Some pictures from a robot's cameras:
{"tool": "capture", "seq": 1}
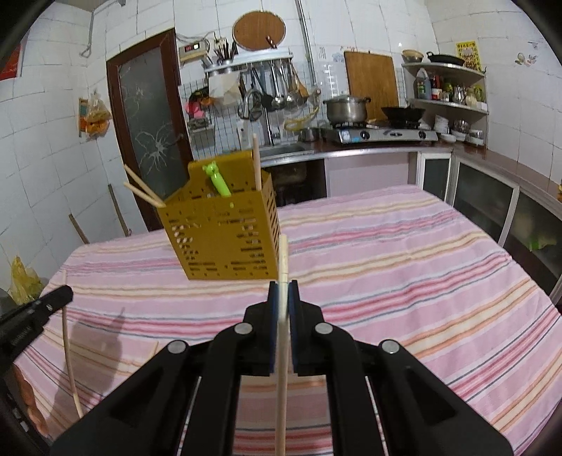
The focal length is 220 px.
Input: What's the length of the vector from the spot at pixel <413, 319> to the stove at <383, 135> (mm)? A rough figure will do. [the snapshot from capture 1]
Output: 1111 mm
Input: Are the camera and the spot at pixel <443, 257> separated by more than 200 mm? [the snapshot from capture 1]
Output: Yes
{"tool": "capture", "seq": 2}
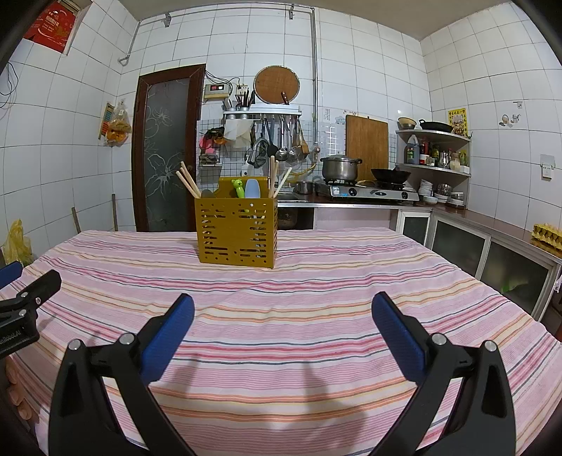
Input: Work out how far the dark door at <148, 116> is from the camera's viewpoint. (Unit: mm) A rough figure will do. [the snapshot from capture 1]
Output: 1245 mm
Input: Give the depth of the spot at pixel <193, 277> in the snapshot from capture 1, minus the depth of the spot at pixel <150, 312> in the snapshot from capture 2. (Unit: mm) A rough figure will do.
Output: 76 mm
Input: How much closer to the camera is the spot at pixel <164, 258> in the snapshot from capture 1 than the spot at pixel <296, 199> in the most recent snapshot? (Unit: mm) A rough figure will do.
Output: 926 mm
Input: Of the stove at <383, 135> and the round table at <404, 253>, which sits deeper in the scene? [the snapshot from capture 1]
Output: The stove
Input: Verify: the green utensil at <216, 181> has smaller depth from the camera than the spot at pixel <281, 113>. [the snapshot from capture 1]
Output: Yes
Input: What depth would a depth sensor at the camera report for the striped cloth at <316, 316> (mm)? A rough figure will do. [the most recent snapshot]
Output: 257 mm
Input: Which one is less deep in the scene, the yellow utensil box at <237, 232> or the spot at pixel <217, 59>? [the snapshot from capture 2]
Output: The yellow utensil box at <237, 232>
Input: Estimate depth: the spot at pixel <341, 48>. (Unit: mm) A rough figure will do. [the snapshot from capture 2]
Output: 1419 mm
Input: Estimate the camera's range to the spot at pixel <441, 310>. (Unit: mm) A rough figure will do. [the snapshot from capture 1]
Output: 185 mm
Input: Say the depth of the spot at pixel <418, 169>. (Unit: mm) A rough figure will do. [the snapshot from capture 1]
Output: 1056 mm
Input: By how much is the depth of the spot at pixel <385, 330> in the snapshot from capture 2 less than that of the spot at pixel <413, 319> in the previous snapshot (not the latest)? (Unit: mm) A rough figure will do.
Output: 101 mm
